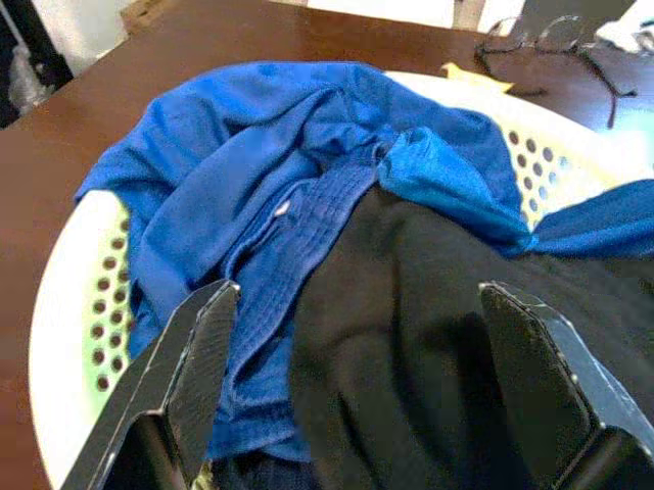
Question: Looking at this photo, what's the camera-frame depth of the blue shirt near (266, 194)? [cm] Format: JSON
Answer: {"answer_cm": 21.3}

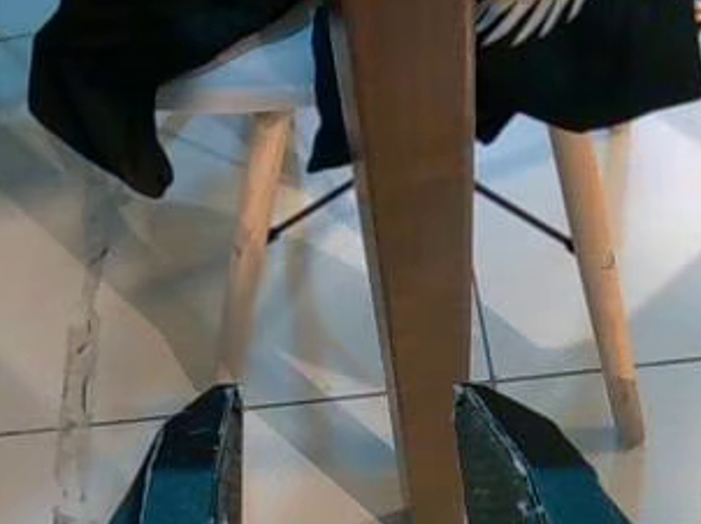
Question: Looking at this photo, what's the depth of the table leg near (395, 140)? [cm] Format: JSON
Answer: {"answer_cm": 34.5}

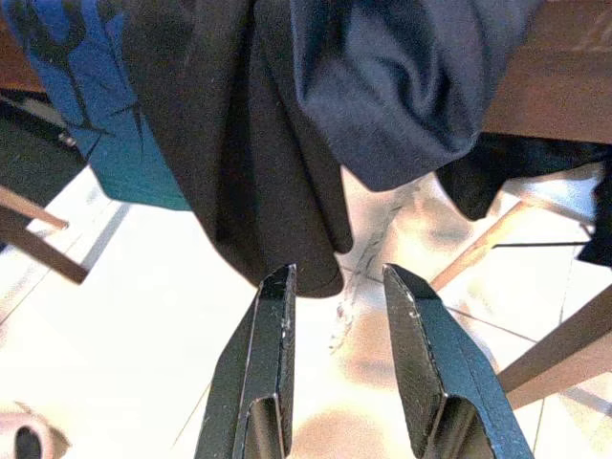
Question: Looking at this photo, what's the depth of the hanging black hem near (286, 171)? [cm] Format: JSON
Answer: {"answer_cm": 20.0}

